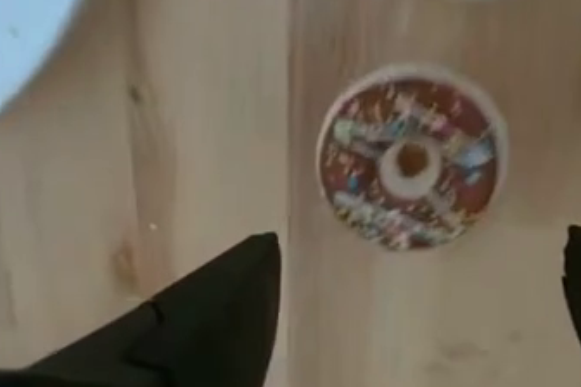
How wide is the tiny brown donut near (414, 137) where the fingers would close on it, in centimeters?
5.2 centimeters
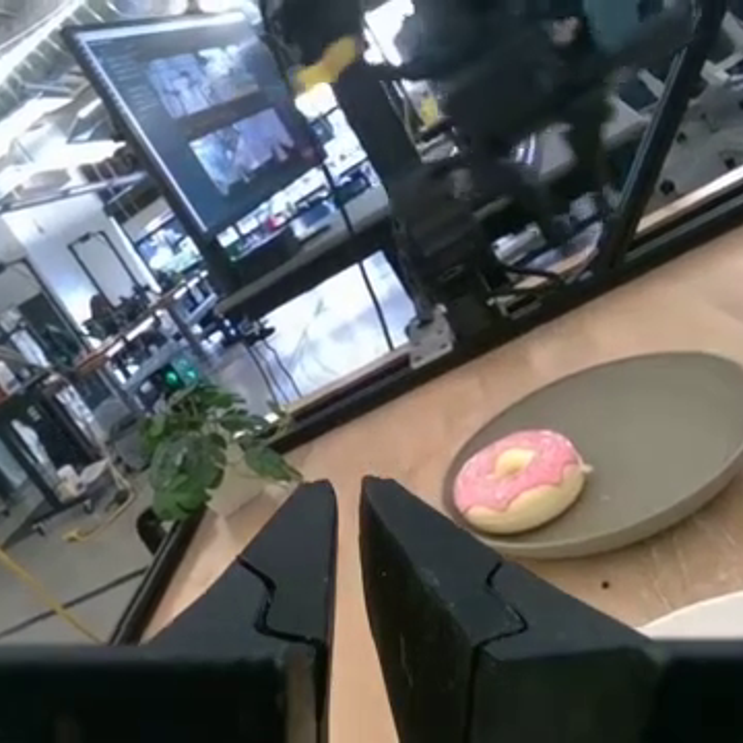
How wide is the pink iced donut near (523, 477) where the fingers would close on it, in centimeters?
8.0 centimeters
